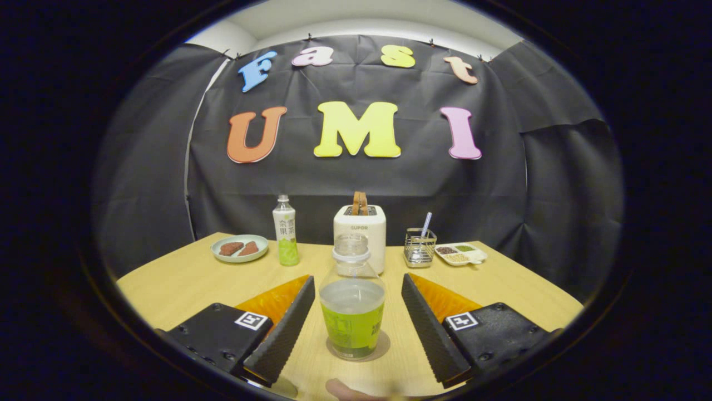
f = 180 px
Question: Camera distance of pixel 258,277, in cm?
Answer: Around 36cm.

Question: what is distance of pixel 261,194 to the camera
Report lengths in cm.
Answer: Looks like 66cm.

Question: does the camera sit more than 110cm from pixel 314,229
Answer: nope

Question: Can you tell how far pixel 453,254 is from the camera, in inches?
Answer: It's roughly 19in from the lens.

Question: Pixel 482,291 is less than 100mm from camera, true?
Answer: nope

